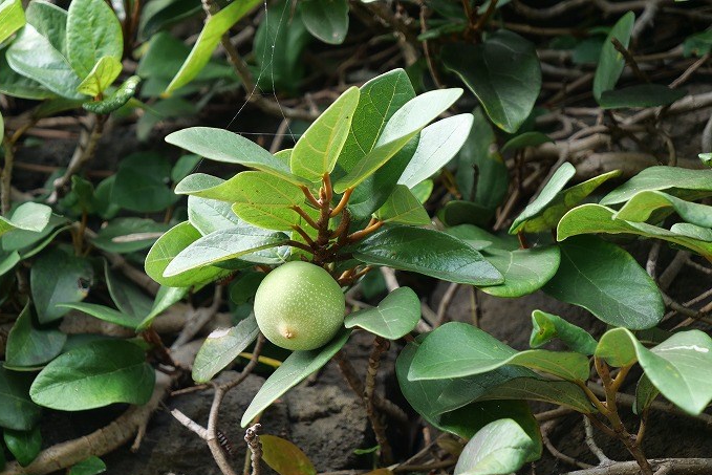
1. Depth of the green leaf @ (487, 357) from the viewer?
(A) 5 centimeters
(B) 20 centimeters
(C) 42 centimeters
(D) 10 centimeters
(C)
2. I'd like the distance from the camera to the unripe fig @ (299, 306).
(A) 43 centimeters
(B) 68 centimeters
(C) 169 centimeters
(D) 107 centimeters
(A)
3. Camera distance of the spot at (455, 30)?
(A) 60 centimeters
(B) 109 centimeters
(A)
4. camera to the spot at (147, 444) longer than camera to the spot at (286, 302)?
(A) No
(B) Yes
(B)
